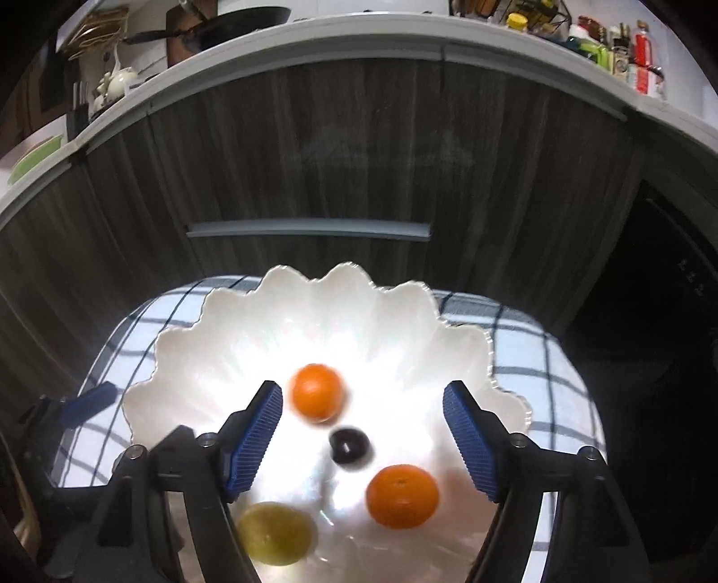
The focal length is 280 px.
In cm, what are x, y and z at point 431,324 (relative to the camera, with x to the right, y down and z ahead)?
(5.2, 1.1, 20.8)

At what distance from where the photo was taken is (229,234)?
1.869ft

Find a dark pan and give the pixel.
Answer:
(234, 22)

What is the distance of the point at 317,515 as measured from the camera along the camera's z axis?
0.507ft

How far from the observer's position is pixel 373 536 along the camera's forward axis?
0.142 m

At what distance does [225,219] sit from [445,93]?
1.683ft

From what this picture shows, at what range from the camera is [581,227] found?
412 millimetres

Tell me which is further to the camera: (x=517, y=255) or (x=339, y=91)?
(x=517, y=255)

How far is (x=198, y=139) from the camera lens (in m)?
0.400

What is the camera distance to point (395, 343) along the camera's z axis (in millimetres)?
226

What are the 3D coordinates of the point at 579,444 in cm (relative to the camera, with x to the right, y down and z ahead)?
(19.3, 12.0, 16.7)

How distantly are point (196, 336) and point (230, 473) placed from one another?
0.183 m

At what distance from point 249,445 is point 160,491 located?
0.035 m

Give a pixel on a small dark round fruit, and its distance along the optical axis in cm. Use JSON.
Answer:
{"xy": [349, 448], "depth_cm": 16.9}

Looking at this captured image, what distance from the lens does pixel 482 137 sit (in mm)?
351

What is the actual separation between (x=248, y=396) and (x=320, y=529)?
129 mm

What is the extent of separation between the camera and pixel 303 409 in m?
0.179

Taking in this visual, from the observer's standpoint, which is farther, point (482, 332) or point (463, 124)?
point (463, 124)

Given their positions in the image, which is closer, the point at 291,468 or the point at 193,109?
the point at 291,468

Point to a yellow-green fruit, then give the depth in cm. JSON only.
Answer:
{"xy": [276, 531], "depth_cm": 11.4}
